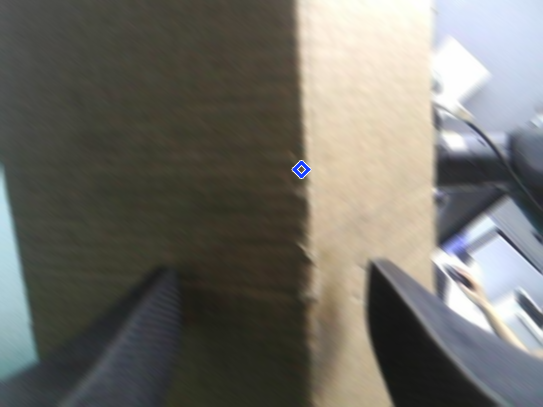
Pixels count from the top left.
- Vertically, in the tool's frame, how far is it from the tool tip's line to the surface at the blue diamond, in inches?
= up by 1.6
